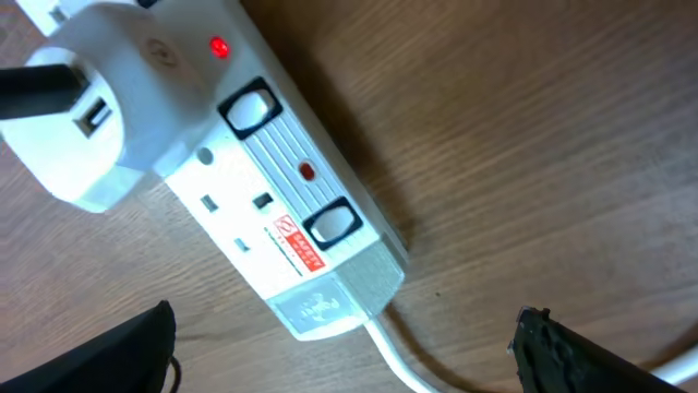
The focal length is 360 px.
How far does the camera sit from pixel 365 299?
0.154m

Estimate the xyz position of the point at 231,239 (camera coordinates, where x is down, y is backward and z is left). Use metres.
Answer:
(0.019, -0.156, 0.050)

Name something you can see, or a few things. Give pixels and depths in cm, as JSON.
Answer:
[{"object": "socket", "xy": [274, 186], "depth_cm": 13.9}, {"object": "white adapter", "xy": [99, 109], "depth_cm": 10.1}]

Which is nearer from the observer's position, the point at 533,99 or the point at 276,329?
the point at 533,99

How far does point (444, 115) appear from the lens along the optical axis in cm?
13.6

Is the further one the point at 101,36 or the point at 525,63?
the point at 525,63

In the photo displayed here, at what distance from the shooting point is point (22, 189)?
8.25 inches

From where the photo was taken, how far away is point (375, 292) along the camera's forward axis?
0.501ft

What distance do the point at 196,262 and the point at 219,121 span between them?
10.2cm

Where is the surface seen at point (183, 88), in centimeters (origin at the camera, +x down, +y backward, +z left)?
(-3.2, -10.7, 4.9)

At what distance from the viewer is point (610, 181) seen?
131 mm

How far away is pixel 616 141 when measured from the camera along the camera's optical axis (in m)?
0.126

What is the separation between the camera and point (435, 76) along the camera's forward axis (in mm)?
131

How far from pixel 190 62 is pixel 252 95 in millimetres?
23

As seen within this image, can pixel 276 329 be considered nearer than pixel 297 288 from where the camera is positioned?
No

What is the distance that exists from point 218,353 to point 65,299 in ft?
0.388

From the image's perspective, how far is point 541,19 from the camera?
11.6 centimetres

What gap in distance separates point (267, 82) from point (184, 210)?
9.4cm
